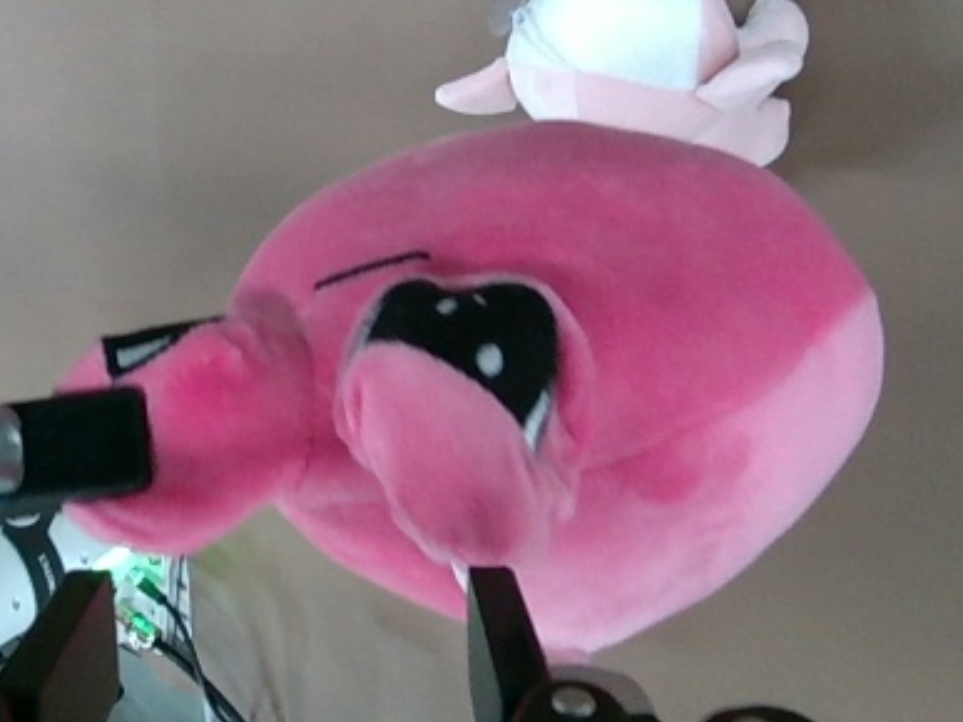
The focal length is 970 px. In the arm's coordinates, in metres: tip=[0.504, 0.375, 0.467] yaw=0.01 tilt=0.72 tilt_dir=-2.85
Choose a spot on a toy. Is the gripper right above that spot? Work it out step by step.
Toy: at (645, 379)
Going straight down, the gripper lands at: (413, 516)
Error right in the picture: about 0.023 m
Error up in the picture: about 0.016 m
Picture right, in the arm's axes = (cos(yaw), sin(yaw)) = (cos(0.01), sin(0.01)) = (1.000, 0.010)
Picture up, in the arm's axes = (-sin(yaw), cos(yaw)) = (-0.010, 1.000)
Move = error right * picture right + error up * picture up = 0.023 * (1.000, 0.010) + 0.016 * (-0.010, 1.000) = (0.023, 0.016) m
Target = tip + move = (0.504, 0.375) + (0.023, 0.016) = (0.527, 0.391) m
Length of the move = sqrt(0.023^2 + 0.016^2) = 0.028 m
Lined up (within 0.02 m)? 0.028 >= 0.02, so no
